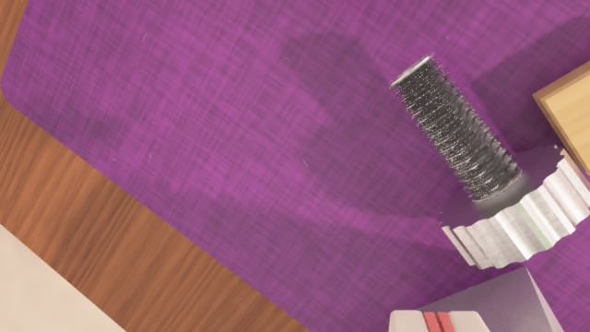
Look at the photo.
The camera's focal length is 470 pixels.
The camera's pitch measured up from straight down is 22 deg.
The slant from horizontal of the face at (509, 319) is 90 deg.
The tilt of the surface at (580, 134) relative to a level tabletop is 0 deg.
